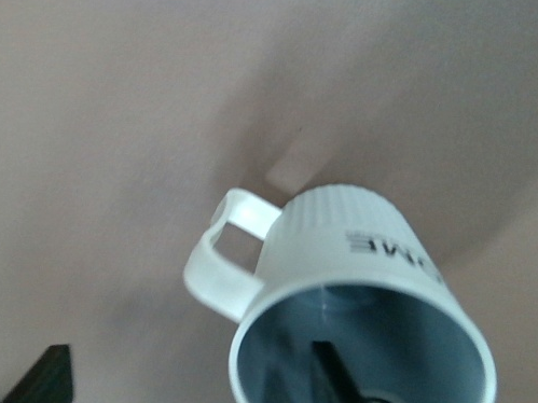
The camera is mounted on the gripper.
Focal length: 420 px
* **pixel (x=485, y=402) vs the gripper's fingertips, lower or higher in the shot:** lower
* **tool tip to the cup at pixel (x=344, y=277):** 7.0 centimetres
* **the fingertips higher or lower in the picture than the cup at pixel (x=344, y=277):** lower
